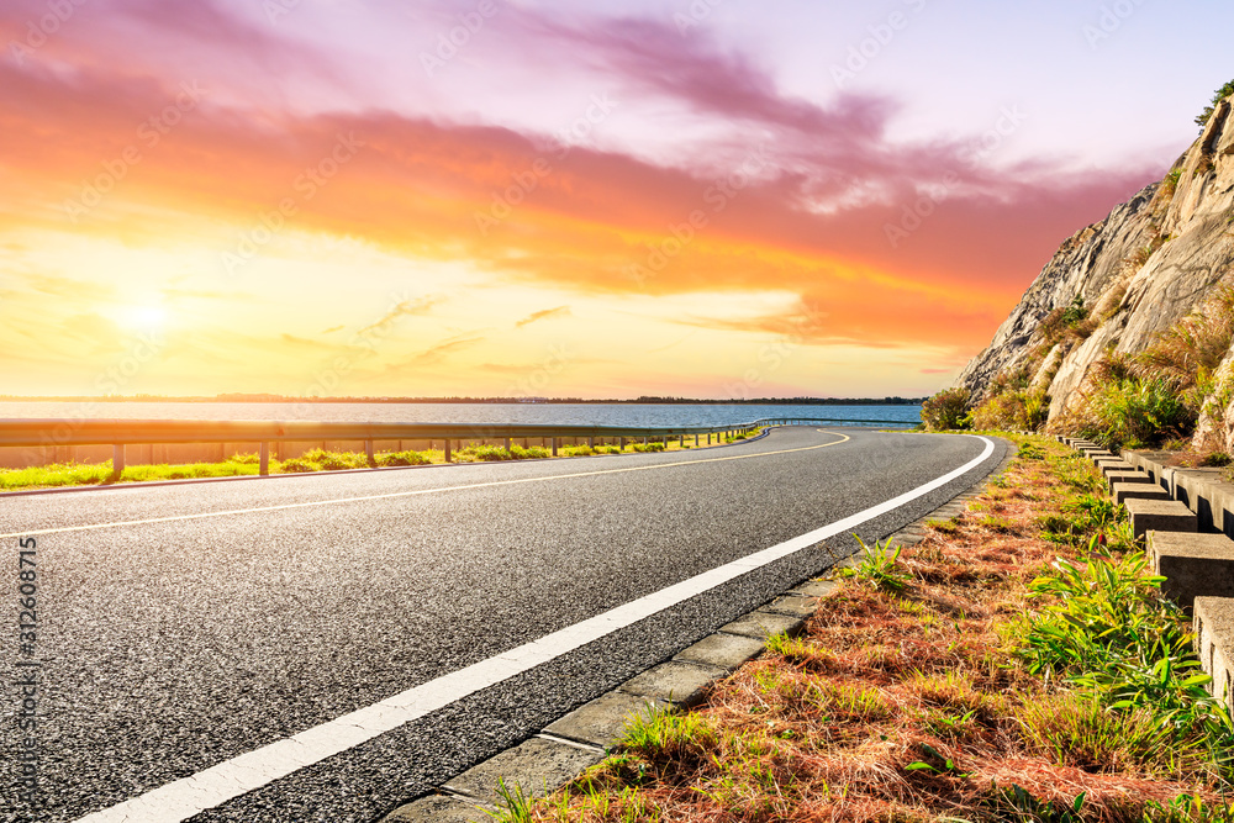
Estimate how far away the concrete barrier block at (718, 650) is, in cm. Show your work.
Edge pixels: (672, 660), (763, 643)
Real span ≈ 40.8 cm
Span in the image = sqrt((763 - 672)^2 + (660 - 643)^2) = 93 px
Focal length ≈ 710 px
Distance from the camera = focal length * real span / span in the image = 710 * 40.8 / 93 = 311.5 cm
